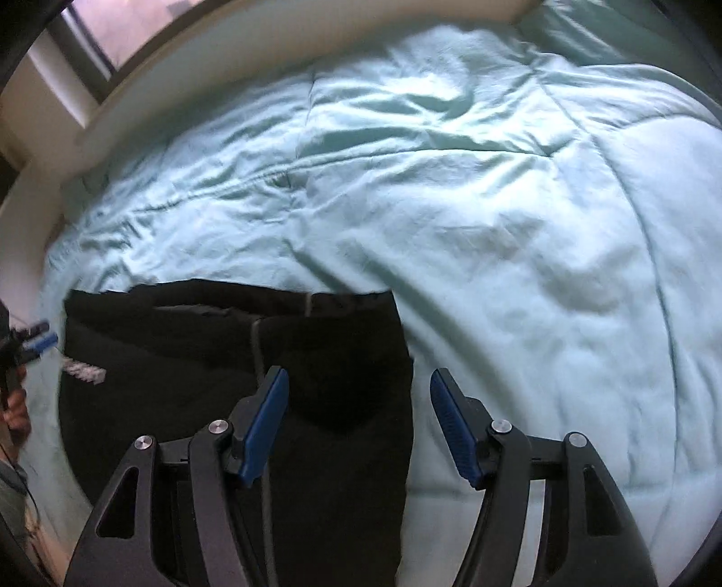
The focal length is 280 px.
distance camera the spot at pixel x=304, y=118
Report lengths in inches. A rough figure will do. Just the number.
14

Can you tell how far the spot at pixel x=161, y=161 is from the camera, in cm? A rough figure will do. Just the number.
45

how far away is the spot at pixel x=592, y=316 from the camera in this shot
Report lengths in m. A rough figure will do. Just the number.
0.16

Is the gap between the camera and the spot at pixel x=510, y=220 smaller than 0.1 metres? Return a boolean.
False

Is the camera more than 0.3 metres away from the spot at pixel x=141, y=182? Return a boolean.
True

